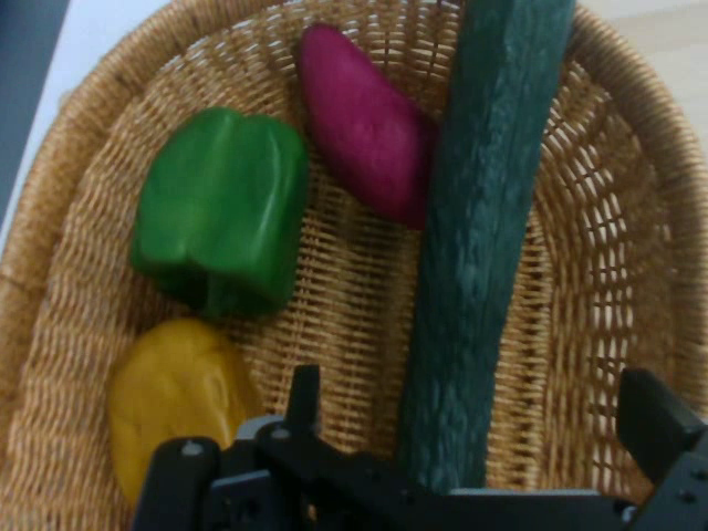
Locate the cucumber with one point.
<488, 221>
Where in the image can you see the magenta vegetable?
<364, 122>
Nearer to camera: the spot at <349, 52>, or the spot at <115, 423>? Use a full sentence.
The nearer to the camera, of the spot at <349, 52> and the spot at <115, 423>, is the spot at <115, 423>.
Checking: how far is the green pepper from my camera right now? Give it in centimeters. Use a full sentence.
The camera sees the green pepper at a depth of 26.4 centimetres.
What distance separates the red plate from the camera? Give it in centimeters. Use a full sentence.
The camera can't see the red plate from here.
